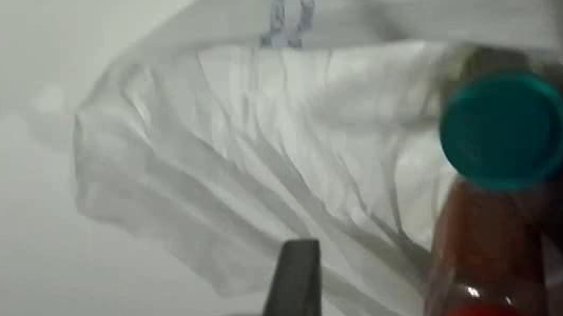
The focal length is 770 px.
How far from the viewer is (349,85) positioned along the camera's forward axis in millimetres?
353

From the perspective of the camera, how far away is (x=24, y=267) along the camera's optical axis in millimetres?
469

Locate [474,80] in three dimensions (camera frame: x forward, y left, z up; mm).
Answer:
(289, -74, 30)

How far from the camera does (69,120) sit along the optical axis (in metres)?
0.405

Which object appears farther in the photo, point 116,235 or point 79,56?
point 116,235

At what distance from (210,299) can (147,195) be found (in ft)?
0.246

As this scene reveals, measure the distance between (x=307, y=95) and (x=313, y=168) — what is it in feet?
0.128

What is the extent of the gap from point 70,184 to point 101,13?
10.4cm

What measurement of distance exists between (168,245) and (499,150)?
0.684 ft

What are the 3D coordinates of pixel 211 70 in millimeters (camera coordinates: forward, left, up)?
(371, 32, 41)

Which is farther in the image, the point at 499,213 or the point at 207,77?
the point at 207,77

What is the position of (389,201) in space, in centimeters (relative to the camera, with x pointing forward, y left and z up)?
(37.7, -5.3, -2.2)

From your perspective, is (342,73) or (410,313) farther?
(410,313)

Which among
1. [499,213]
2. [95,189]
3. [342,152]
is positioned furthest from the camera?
[95,189]

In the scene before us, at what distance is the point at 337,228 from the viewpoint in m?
0.390

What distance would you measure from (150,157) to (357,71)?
0.122 metres

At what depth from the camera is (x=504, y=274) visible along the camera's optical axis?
0.990 feet

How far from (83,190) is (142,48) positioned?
0.313 feet

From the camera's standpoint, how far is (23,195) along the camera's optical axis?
439mm

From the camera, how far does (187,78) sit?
0.376 metres

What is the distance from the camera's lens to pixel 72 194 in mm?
431

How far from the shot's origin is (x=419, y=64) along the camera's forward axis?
0.335m

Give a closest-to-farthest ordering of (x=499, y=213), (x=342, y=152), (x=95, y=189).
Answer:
(x=499, y=213)
(x=342, y=152)
(x=95, y=189)
